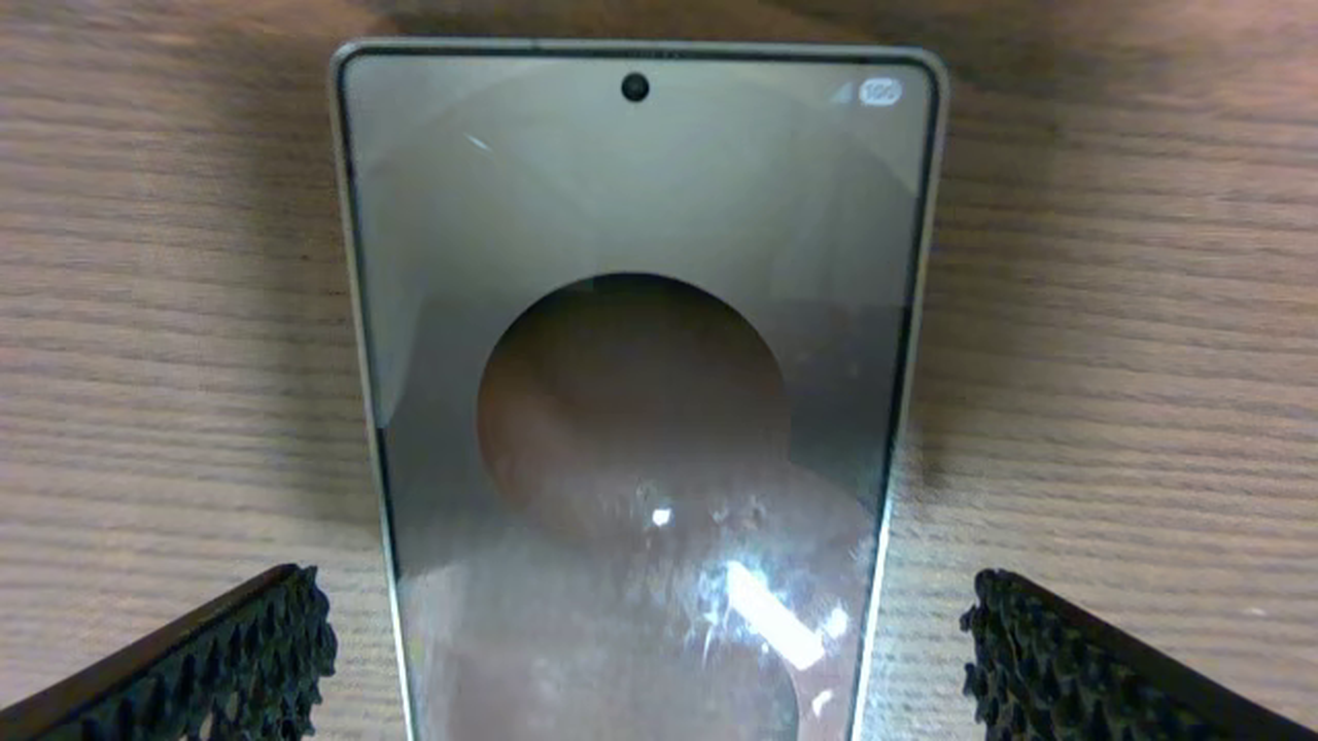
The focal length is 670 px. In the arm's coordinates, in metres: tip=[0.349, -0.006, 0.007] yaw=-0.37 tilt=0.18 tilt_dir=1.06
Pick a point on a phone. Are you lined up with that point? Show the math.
Phone: at (639, 208)
Where the gripper would land: (657, 573)
Error right in the image: about -0.003 m
Error up in the image: about 0.055 m
Image right, in the arm's axes = (cos(yaw), sin(yaw)) = (cos(-0.37), sin(-0.37)) = (0.932, -0.362)
Image up, in the arm's axes = (-sin(yaw), cos(yaw)) = (0.362, 0.932)
Move = error right * image right + error up * image up = -0.003 * (0.932, -0.362) + 0.055 * (0.362, 0.932) = (0.017, 0.052) m
New position = tip + move = (0.349, -0.006) + (0.017, 0.052) = (0.366, 0.046) m
Length of the move = sqrt(0.017^2 + 0.052^2) = 0.055 m
Lined up (within 0.02 m)? 0.055 >= 0.02, so no
